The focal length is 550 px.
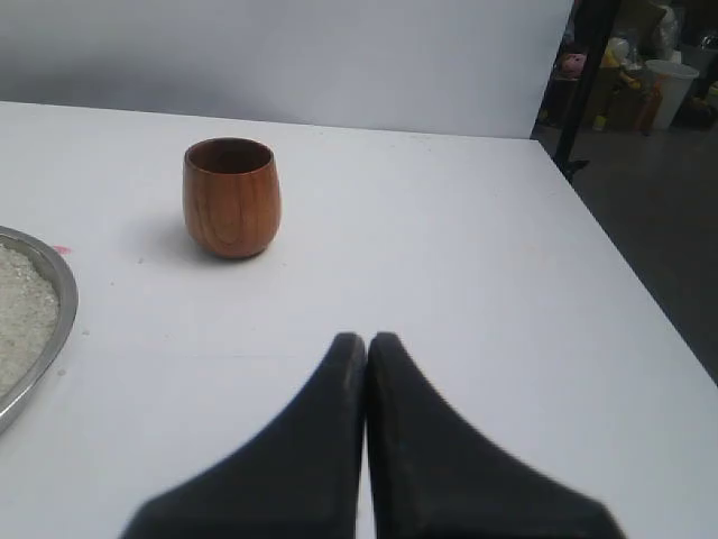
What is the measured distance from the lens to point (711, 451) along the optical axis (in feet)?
1.104

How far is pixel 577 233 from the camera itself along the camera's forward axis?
0.536 meters

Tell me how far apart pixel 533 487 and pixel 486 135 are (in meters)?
0.694

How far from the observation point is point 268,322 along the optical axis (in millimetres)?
391

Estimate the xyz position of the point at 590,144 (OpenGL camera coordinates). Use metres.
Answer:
(1.263, 0.557, -3.023)

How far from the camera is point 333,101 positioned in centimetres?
69.7

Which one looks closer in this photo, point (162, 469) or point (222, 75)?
point (162, 469)

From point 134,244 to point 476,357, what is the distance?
0.932 feet

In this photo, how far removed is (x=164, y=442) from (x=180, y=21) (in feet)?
1.709

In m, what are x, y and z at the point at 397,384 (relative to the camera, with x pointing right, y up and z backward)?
(0.007, -0.025, -0.099)

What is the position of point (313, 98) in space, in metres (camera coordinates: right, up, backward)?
(-0.056, 0.187, -0.696)

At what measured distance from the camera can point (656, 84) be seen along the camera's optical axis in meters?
3.456

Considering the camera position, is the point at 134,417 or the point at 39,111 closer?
the point at 134,417

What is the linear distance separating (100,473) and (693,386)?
0.374 m

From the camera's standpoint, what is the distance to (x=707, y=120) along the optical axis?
3.669 meters

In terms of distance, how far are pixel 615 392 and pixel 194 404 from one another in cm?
26.9

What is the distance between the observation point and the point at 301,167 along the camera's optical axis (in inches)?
23.52

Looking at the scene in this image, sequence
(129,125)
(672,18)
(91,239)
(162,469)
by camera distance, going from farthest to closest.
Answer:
(672,18) → (129,125) → (91,239) → (162,469)

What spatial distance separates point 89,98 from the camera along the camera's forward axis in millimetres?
714

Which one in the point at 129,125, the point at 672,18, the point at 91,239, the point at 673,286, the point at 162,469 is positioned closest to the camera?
the point at 162,469

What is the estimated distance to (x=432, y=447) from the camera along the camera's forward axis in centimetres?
7.5

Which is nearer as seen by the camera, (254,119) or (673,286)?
(254,119)

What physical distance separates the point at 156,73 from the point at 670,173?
2.774m
